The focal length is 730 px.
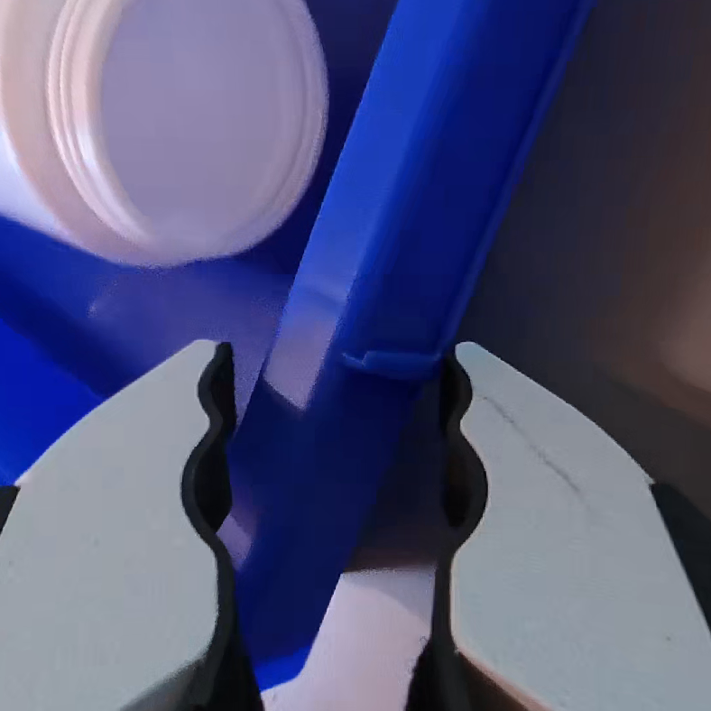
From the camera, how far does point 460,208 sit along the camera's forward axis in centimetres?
11.8

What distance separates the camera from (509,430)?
101mm

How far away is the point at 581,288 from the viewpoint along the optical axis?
14.1cm

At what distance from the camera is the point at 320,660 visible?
0.164 meters

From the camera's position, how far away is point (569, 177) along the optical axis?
146 mm

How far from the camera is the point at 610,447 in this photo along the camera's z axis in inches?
3.89

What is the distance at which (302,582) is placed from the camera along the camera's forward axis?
0.424ft

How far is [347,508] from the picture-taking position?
13.0 cm

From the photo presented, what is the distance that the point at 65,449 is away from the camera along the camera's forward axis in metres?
0.097
